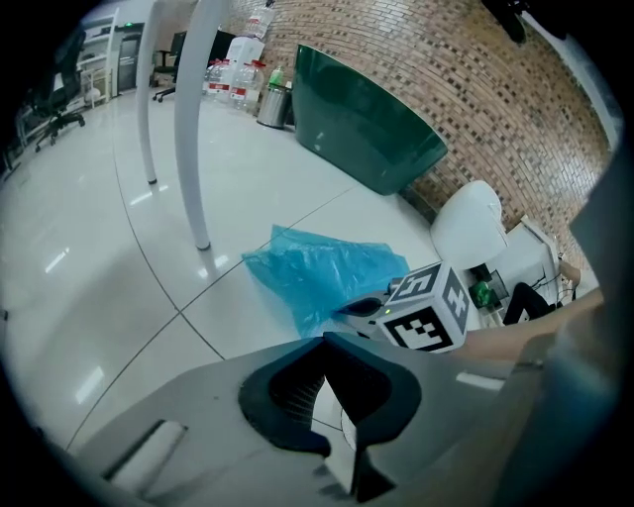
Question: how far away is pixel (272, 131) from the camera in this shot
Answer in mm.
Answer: About 888 mm from the camera.

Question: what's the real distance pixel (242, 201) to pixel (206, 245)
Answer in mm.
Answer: ~190 mm

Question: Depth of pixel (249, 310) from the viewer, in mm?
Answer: Roughly 265 mm.

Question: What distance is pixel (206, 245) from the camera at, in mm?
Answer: Roughly 275 mm.

